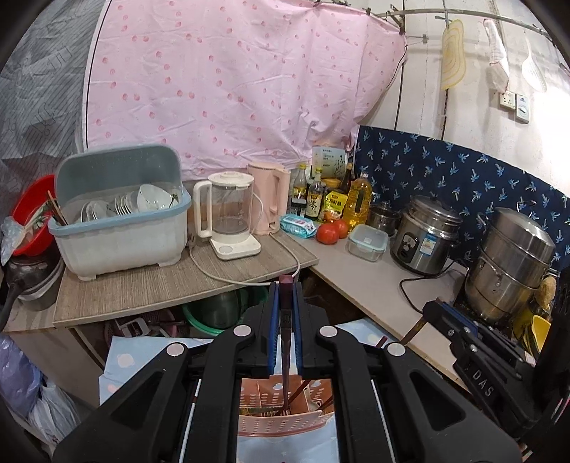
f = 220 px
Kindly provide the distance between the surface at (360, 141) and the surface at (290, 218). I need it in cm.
63.9 centimeters
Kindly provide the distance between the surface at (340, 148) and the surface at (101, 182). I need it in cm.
114.6 centimeters
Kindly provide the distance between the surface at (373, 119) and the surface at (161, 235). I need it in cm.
123.3 centimeters
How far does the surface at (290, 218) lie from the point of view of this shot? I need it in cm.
91.7 centimeters
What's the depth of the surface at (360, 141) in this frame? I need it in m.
1.120 meters
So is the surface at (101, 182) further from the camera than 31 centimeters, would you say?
Yes
